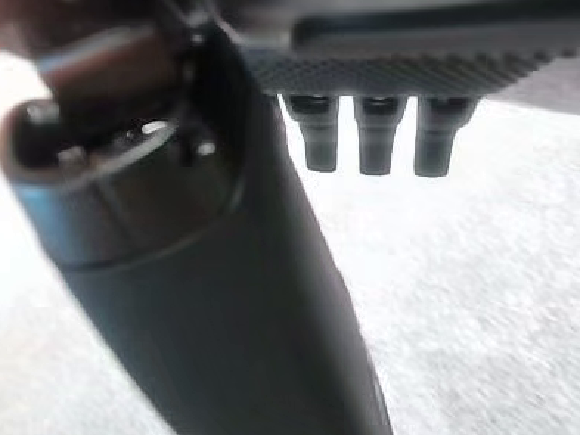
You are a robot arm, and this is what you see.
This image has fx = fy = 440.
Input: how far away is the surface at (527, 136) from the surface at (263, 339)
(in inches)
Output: 23.5 in
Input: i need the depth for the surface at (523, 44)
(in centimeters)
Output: 5.6 cm
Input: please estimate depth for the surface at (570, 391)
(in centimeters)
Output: 37.6 cm
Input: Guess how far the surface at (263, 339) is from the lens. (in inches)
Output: 2.9 in
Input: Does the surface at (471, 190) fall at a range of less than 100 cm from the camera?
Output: yes
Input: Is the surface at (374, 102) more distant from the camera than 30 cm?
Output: no
